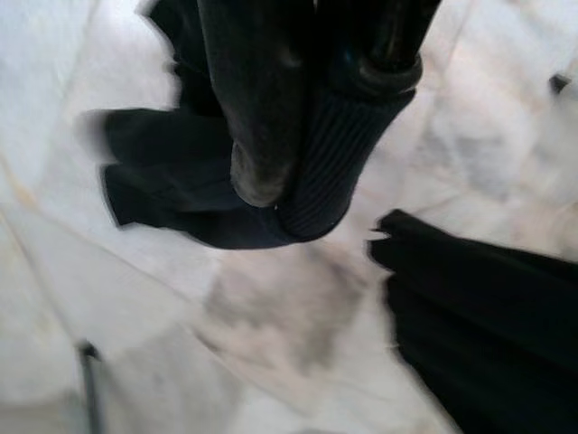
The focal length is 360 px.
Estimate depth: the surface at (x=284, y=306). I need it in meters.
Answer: 0.681 meters
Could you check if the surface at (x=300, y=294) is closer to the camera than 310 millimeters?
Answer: no
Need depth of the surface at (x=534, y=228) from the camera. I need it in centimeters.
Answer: 80.2 centimeters
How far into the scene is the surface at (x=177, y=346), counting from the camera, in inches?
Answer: 25.3 inches
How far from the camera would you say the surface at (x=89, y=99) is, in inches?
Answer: 21.0 inches
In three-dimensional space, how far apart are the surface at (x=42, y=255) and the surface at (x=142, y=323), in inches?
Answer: 7.4 inches
